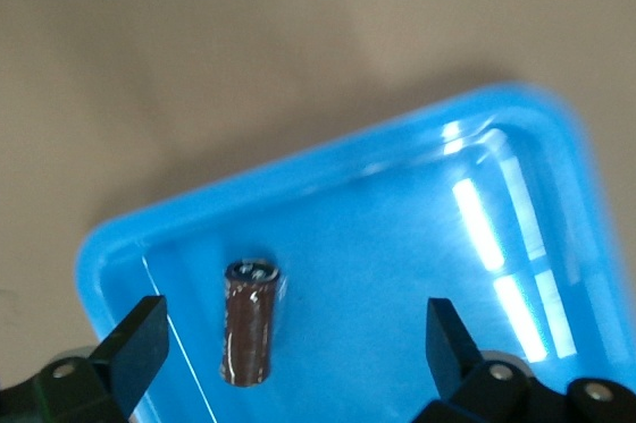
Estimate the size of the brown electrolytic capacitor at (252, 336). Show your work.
Physical span ≈ 6.7 cm
Opposite edges: (251, 386), (256, 258)
Span in pixels = √((256 − 251)² + (386 − 258)²) = 128 px
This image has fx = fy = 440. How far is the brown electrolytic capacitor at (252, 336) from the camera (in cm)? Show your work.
Distance = focal length × physical span / span in pixels = 440 × 6.7 / 128 = 23.0 cm
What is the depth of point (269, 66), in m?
0.23
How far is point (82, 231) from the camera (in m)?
0.26
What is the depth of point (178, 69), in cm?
23.9
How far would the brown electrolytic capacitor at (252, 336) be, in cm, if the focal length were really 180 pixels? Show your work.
Distance = focal length × physical span / span in pixels = 180 × 6.7 / 128 = 9.4 cm
